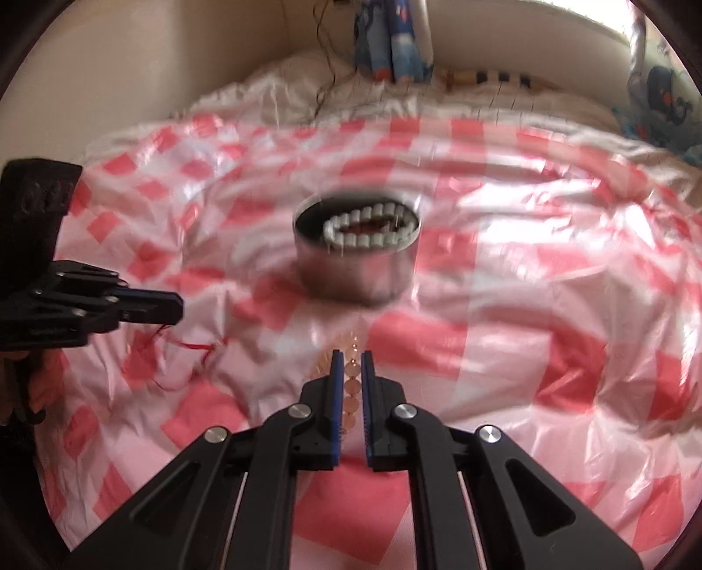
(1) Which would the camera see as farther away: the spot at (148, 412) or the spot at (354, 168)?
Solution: the spot at (354, 168)
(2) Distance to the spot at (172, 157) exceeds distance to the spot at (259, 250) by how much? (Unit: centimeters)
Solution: 11.5 cm
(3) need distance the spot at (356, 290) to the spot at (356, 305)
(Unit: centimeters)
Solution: 1.2 cm
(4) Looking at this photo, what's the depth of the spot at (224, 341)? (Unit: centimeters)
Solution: 18.6 cm
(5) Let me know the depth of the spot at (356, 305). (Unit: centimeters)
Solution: 19.3 cm
